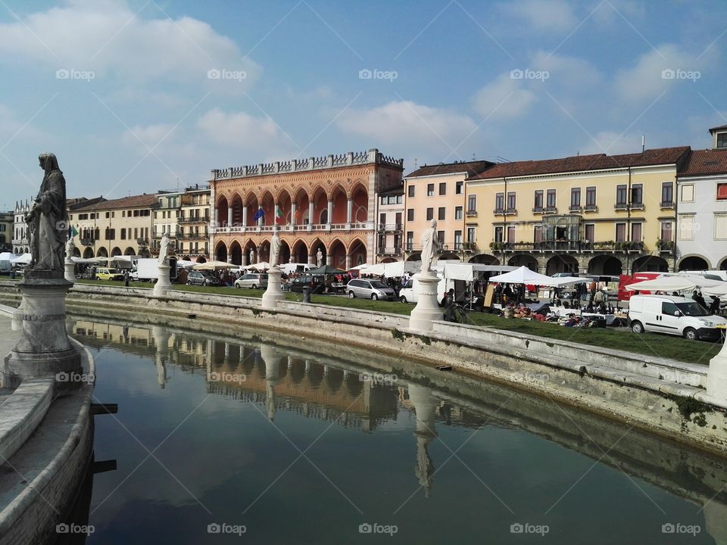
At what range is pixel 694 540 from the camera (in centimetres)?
742

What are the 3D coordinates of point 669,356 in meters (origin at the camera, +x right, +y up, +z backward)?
(7.28, -1.99, -13.76)

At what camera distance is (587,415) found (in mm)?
12047

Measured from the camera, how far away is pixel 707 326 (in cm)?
1858

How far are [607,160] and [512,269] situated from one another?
59.5 feet

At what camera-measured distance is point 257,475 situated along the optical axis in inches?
350

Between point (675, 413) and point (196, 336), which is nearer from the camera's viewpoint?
point (675, 413)

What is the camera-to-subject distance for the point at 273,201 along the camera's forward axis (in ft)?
210

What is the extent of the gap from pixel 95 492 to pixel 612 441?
28.9ft

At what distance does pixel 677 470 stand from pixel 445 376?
24.1 ft

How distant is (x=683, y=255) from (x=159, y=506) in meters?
42.1

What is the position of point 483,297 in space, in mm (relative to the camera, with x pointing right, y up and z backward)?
(5520, -1167, -26562)

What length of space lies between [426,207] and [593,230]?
14.8m

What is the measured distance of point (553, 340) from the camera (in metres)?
14.3

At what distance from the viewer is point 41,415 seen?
23.8 ft

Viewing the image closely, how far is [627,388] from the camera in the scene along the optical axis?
11289mm

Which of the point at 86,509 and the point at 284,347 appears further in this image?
the point at 284,347

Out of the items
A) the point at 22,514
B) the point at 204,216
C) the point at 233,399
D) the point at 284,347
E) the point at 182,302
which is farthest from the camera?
the point at 204,216

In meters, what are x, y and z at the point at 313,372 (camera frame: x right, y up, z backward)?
(-1.49, -2.99, -17.33)

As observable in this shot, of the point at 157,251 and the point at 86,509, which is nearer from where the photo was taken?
the point at 86,509

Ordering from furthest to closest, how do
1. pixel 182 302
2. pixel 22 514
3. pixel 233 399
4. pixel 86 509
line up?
pixel 182 302 → pixel 233 399 → pixel 86 509 → pixel 22 514

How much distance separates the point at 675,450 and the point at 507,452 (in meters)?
2.85

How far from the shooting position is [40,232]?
29.3 ft
